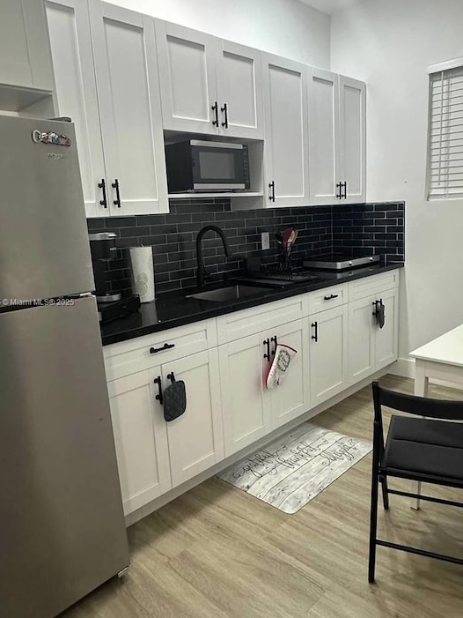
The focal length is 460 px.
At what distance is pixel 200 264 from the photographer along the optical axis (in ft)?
9.40

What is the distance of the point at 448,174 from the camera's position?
3325mm

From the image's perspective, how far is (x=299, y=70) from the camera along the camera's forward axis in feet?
9.87

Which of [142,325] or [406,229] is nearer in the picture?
[142,325]

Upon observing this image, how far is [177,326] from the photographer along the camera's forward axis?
6.91 ft

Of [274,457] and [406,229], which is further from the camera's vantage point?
[406,229]

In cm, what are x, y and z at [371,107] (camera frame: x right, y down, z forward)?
(110, -159, 360)

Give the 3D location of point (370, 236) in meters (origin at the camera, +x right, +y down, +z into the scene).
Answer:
(1.16, -0.61, 3.83)

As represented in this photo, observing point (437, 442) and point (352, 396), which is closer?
point (437, 442)

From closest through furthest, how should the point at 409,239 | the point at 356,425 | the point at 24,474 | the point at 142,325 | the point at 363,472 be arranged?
the point at 24,474 < the point at 142,325 < the point at 363,472 < the point at 356,425 < the point at 409,239

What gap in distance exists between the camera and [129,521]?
216 cm

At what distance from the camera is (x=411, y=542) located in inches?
77.3

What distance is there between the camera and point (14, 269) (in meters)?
1.43

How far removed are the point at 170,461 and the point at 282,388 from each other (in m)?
0.85

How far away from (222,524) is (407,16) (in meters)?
3.55

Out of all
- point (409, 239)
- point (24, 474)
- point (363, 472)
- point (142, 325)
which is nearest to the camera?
point (24, 474)

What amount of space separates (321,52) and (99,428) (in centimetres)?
338

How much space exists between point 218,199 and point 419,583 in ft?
7.76

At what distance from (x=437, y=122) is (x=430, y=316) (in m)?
1.44

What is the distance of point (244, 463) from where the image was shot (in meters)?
2.64

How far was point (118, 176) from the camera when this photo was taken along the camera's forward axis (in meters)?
2.18

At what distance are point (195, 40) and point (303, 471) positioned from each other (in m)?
2.35

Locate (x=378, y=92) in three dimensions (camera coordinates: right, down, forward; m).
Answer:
(1.14, -1.68, 3.53)
